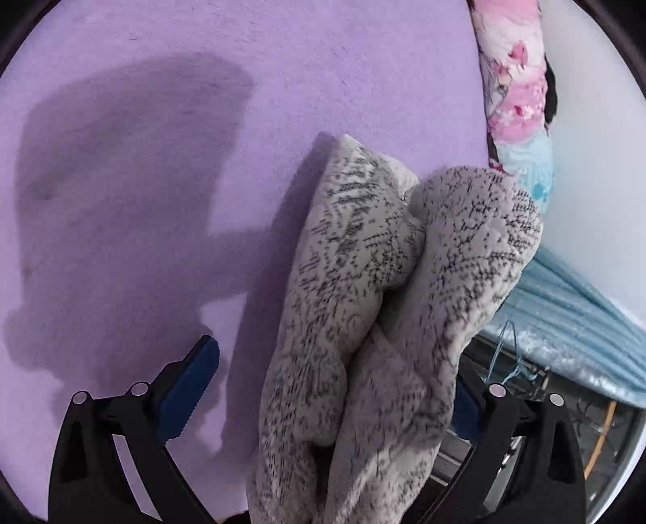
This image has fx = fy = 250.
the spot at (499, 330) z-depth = 100cm.
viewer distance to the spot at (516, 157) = 48cm.
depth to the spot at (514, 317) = 98cm.
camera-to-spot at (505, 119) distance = 39cm.
